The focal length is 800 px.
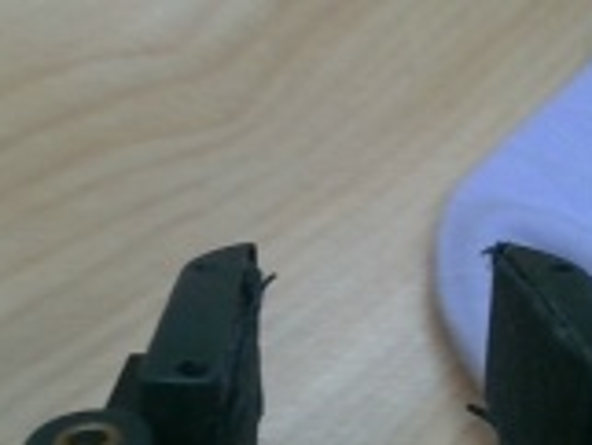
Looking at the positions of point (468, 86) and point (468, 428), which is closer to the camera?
point (468, 428)

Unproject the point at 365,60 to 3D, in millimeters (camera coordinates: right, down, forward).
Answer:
(17, -38, 193)

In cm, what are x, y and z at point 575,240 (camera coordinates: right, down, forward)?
(5.7, 0.4, 16.3)

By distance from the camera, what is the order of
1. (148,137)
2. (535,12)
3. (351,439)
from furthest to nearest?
(535,12)
(148,137)
(351,439)

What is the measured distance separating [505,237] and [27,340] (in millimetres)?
96

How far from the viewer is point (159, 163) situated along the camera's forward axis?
173 millimetres

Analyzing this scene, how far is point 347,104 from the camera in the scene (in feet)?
0.607

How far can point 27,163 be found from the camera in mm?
170

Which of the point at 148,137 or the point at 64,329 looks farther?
the point at 148,137

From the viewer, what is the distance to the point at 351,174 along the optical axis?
17.5 cm

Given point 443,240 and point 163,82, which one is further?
point 163,82

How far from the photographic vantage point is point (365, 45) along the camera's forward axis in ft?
0.640

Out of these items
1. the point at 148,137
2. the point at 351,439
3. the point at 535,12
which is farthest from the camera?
the point at 535,12

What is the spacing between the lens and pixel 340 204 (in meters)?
0.170

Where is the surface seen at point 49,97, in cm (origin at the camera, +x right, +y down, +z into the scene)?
(-5.5, -2.8, 18.0)

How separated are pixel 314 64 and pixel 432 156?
0.119ft

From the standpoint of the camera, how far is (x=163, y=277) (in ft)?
0.518

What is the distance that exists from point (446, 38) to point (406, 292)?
7.2cm

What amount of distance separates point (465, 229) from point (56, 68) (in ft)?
0.324

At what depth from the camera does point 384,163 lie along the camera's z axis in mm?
177

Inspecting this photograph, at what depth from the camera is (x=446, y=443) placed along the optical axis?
0.144 meters

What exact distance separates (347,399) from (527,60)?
0.099m

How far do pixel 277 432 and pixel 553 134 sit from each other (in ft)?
0.306
